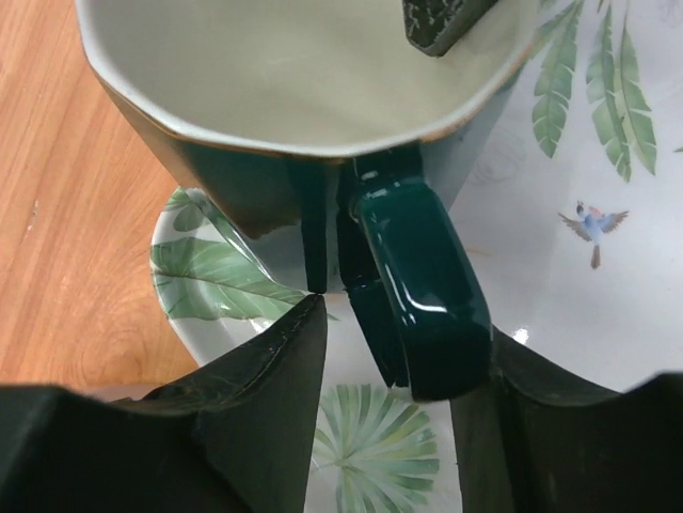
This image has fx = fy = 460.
left or right: which way must the leaf-print tray at pixel (645, 213) be moved to line up with the gripper?
left
Robot gripper question: is the dark handle at pixel (438, 305) more than 11 cm from the fingertips in a straight line? Yes or no?
no
Assuming the leaf-print tray at pixel (645, 213) stays put, should the dark handle at pixel (438, 305) be carried down or up in the picture to reach it?
up
If the robot picked up the dark handle at pixel (438, 305) and set it down at the leaf-print tray at pixel (645, 213), would the object move farther from the camera or closer to the camera?
farther
